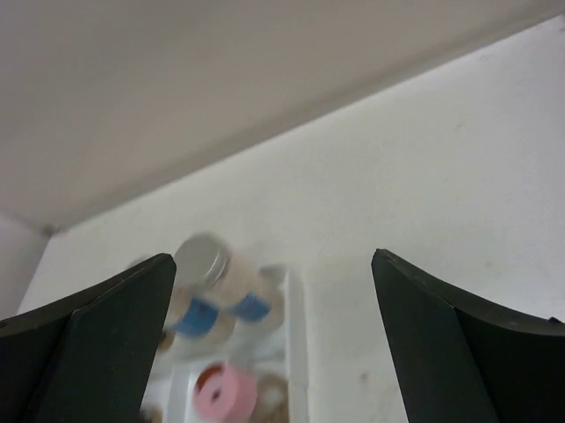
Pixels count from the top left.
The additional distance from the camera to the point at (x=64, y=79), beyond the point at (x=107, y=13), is 3.1 in.
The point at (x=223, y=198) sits 23.8 in from the camera.
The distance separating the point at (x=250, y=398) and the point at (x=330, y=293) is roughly 6.3 in.
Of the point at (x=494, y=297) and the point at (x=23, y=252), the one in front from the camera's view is the point at (x=494, y=297).
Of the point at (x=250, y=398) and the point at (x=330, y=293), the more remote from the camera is the point at (x=330, y=293).
